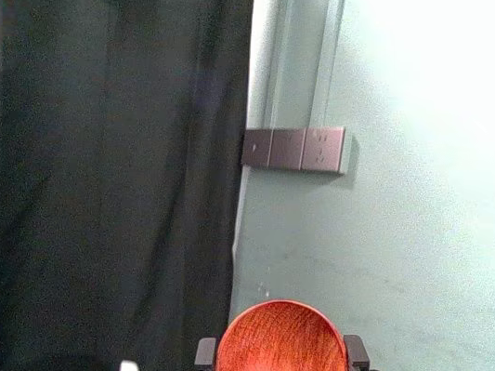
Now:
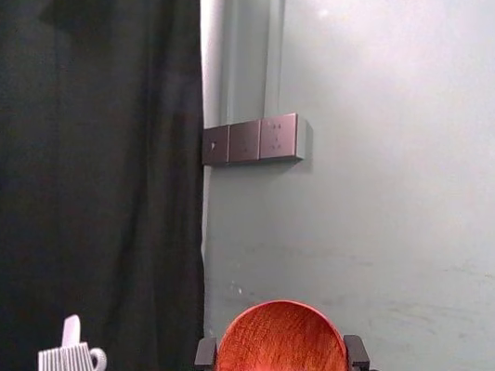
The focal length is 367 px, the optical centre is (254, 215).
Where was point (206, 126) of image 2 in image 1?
[249, 127]
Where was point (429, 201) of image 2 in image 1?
[473, 238]
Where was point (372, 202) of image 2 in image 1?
[413, 229]
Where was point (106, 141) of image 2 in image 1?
[149, 136]
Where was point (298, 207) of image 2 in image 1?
[335, 222]
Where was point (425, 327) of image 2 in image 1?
[452, 362]
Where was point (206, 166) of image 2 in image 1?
[245, 167]
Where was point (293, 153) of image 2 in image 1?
[337, 169]
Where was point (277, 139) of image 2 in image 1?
[321, 152]
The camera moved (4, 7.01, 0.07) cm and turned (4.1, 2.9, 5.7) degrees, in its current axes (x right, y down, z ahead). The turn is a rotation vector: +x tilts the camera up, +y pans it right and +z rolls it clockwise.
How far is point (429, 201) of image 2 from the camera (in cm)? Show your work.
Match in image 1: (473, 238)
Lens distortion: small
Without the rotation = (473, 238) rotated by (-4.1, -2.9, -5.7) degrees = (452, 243)
Shift in y = 243 - 201 = 42 px
Pixels from centre = 243 - 215 = 28 px
Depth = (focal length × move down - pixels from centre × move ahead) / shift = (367 × 7.01 - 28 × 0.07) / 42 = (2572.67 - 1.96) / 42 = 2570.71 / 42 = 61.2 cm
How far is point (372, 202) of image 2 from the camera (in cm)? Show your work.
Match in image 1: (413, 229)
Lens distortion: small
Without the rotation = (413, 229) rotated by (-4.1, -2.9, -5.7) degrees = (394, 240)
Shift in y = 240 - 202 = 38 px
Pixels from centre = 240 - 215 = 25 px
Depth = (focal length × move down - pixels from centre × move ahead) / shift = (367 × 7.01 - 25 × 0.07) / 38 = (2572.67 - 1.75) / 38 = 2570.92 / 38 = 67.7 cm
